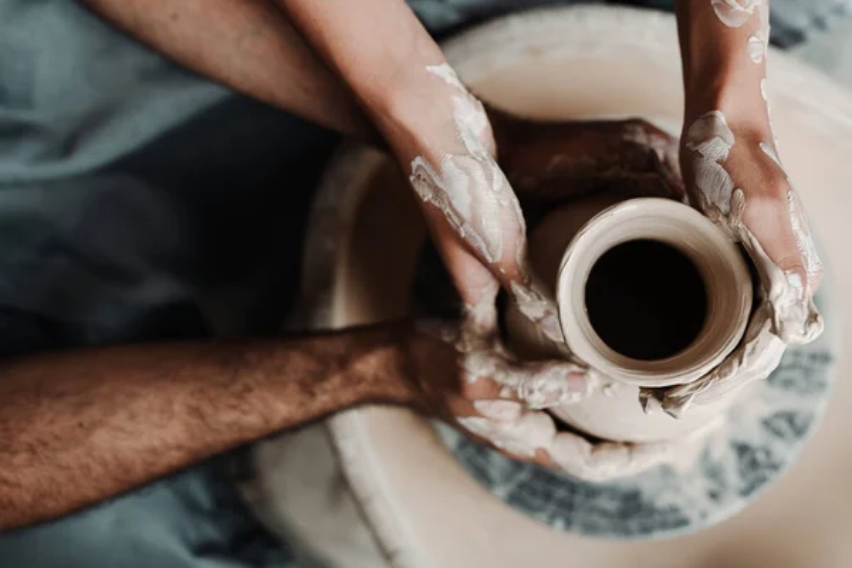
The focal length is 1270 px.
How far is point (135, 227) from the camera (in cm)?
111.1
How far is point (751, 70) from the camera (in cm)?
79.2
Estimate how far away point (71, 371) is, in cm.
95.7
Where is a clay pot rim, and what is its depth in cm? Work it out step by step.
Location: (685, 242)
Edge pixels: (563, 259), (747, 318)
Size in the image = √((747 - 563)² + (318 - 259)²) = 193 px
Real size ≈ 10.5 cm
Distance from the camera = focal length × real size / size in the image = 1270 × 10.5 / 193 = 69.1 cm
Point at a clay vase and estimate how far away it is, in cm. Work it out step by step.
Location: (636, 307)
Edge pixels: (622, 199), (653, 440)
Size in the image = √((653 - 622)² + (440 - 199)²) = 243 px
Real size ≈ 14.0 cm
Distance from the camera = focal length × real size / size in the image = 1270 × 14.0 / 243 = 73.2 cm
